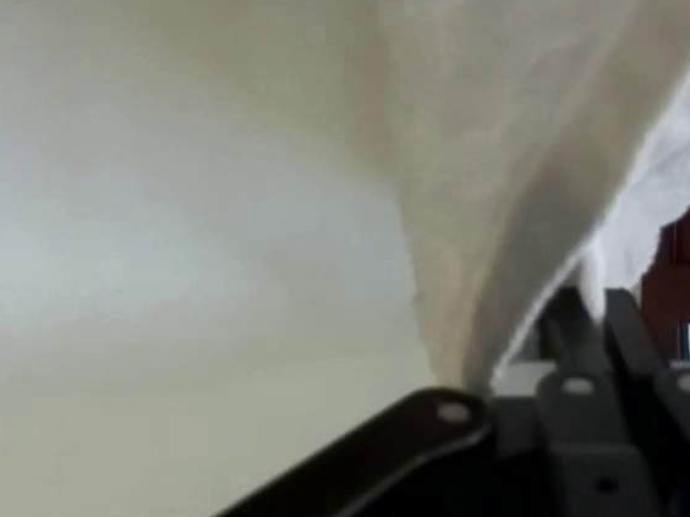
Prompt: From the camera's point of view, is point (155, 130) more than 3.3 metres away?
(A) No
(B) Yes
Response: A

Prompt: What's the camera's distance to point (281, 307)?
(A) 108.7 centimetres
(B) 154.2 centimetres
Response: B

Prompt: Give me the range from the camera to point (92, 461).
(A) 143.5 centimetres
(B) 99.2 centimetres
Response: A

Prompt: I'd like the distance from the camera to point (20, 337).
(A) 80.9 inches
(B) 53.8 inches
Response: B

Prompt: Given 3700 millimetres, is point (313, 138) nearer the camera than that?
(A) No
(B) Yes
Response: B

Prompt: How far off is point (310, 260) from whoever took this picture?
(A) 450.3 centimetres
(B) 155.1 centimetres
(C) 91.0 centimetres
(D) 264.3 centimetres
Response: B

